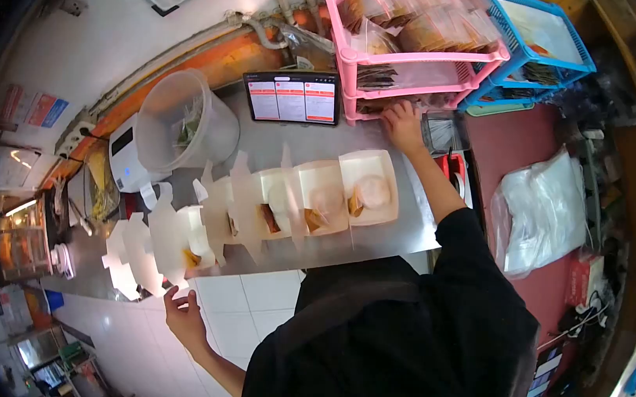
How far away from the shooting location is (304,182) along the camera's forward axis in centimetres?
68.1

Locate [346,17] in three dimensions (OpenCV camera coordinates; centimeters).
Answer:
(4.3, -32.3, 33.7)

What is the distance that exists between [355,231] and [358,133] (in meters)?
0.27

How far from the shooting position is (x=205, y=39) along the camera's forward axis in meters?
0.43

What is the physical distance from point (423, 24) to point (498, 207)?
512 millimetres

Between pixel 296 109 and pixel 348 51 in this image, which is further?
pixel 296 109

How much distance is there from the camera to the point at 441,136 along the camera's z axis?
1.943ft

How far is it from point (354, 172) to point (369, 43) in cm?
33.7

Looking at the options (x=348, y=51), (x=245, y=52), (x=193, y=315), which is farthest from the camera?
(x=245, y=52)

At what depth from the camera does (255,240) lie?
0.62 meters

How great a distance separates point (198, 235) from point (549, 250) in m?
1.10

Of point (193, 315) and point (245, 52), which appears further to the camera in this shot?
point (245, 52)

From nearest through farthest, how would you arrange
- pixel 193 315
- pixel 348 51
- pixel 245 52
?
pixel 348 51
pixel 193 315
pixel 245 52

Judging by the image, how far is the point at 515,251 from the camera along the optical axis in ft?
1.66

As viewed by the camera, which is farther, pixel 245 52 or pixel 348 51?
pixel 245 52

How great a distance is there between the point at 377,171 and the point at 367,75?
0.25 m

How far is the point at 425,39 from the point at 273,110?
443 mm

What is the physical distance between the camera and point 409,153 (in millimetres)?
474

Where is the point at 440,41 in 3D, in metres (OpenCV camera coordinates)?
(0.185, -0.250, 0.281)

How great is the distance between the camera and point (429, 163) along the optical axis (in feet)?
1.49

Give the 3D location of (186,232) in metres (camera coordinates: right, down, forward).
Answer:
(-0.417, 0.102, 0.676)

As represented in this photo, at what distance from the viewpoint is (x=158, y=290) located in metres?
0.62

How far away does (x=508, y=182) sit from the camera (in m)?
0.51
